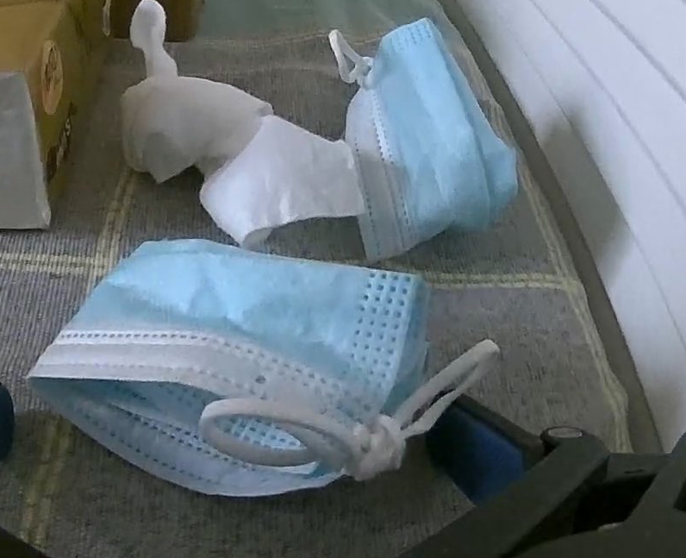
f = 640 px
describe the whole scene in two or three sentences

Two blue disposable face masks with knotted ear loops lie on a grey striped cloth, with crumpled white tissue next to the farther one. Part of a cardboard box shows at the upper left and a white panelled surface runs along the right. Black gripper parts with a blue pad reach in from the lower right.

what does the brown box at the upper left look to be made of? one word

Cardboard

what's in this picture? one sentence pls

Two used-looking blue and white disposable face masks and some crumpled white tissue are lying on a grey cloth with pale yellow stripes.

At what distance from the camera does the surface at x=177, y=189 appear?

20.7 cm.

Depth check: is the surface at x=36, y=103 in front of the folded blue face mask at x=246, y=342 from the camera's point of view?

No.

